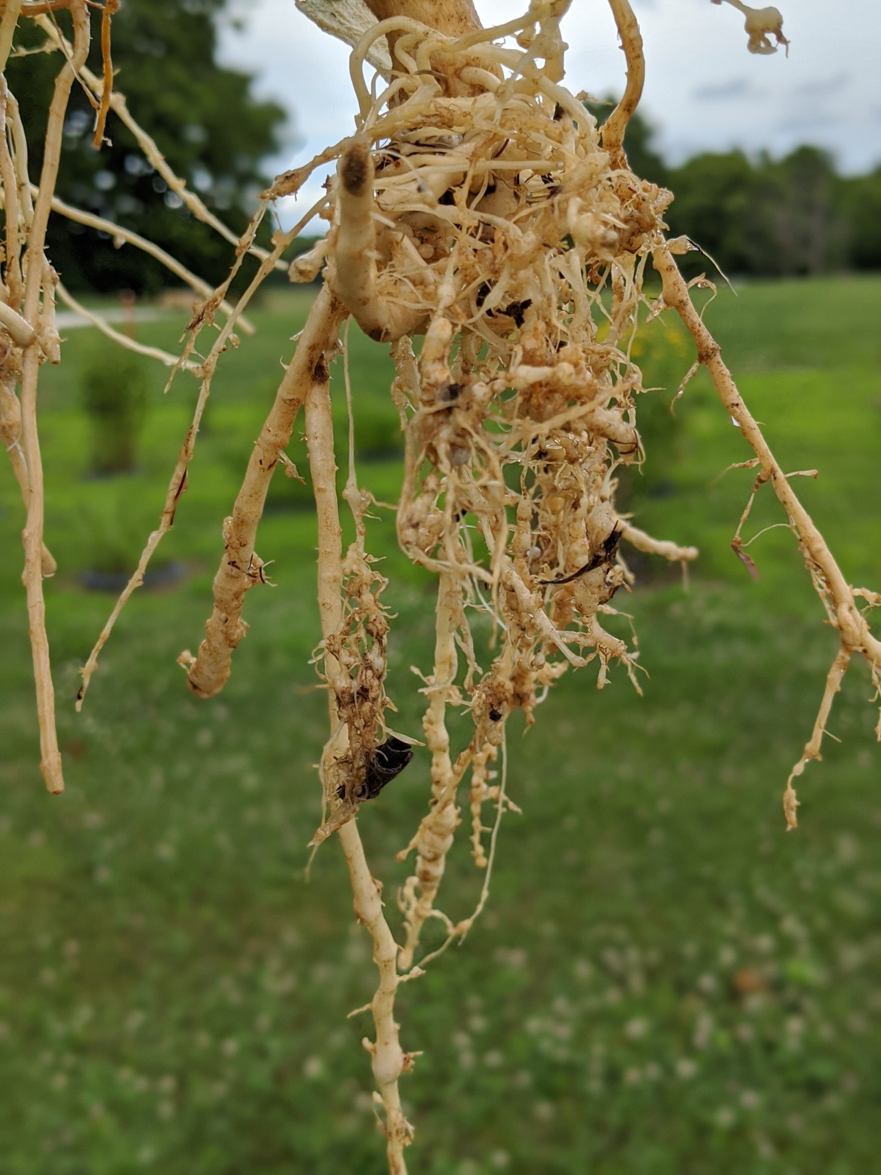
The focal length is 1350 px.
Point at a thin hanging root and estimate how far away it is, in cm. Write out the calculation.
Pixel: (199, 410)
Edge pixels: (79, 710), (315, 205)
Apparent span = √((315 - 79)² + (710 - 205)²) = 557 px
Actual span ≈ 12.0 cm
Depth = focal length × actual span / apparent span = 1350 × 12.0 / 557 = 29.1 cm
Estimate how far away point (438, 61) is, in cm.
28.1
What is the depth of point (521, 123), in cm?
27.9
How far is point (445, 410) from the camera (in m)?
0.263
